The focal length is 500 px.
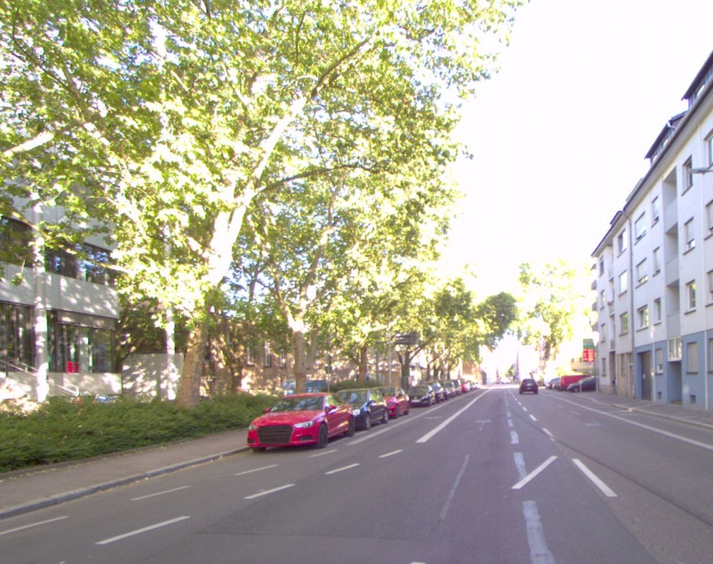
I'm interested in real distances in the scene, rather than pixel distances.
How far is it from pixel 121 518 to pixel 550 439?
9.41 meters

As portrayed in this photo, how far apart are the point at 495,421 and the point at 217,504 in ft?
41.2

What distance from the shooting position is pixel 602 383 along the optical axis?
38.2m

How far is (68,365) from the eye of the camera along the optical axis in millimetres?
30055

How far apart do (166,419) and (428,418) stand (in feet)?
35.4

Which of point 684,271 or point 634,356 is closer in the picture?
point 684,271

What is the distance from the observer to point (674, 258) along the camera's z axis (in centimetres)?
2311

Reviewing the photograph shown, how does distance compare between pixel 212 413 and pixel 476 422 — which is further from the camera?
pixel 476 422

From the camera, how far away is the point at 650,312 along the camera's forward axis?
25623mm

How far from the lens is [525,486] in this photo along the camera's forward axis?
6.84 m

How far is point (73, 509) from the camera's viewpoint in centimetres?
857

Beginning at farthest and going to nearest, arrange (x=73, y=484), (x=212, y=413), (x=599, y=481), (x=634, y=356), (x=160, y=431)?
(x=634, y=356) → (x=212, y=413) → (x=160, y=431) → (x=73, y=484) → (x=599, y=481)

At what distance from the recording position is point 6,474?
1033 centimetres

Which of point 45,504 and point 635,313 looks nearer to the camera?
point 45,504

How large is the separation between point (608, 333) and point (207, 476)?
34.7 metres

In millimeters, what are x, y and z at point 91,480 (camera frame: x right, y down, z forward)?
(-4761, 3801, 10451)

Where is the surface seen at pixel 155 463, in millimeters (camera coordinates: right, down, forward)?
(-4274, 4128, 12122)

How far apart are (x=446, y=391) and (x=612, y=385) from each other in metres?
13.4

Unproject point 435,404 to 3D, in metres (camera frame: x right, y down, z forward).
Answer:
(5.46, 8.30, 33.32)

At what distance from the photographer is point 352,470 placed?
31.4 feet

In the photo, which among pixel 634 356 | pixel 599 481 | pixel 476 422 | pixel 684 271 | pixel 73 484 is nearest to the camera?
pixel 599 481

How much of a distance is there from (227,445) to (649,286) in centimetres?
2368

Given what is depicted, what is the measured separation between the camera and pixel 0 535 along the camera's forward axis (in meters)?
7.27
